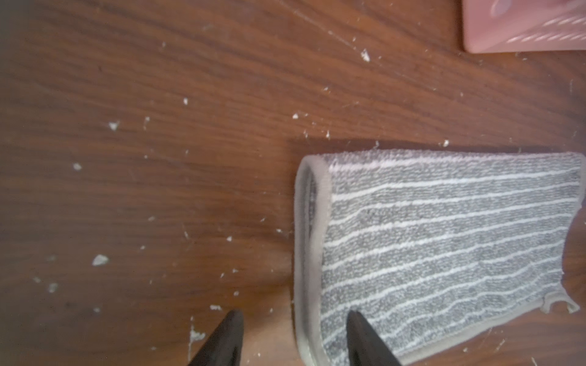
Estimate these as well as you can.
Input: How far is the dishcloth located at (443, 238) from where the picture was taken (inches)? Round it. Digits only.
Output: 6
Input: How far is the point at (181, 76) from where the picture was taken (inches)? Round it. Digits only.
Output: 4
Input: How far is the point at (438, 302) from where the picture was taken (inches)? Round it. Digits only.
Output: 6
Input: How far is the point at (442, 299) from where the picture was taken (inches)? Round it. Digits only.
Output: 6
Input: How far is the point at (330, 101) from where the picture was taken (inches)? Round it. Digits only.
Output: 5
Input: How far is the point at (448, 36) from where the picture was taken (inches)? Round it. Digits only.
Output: 6
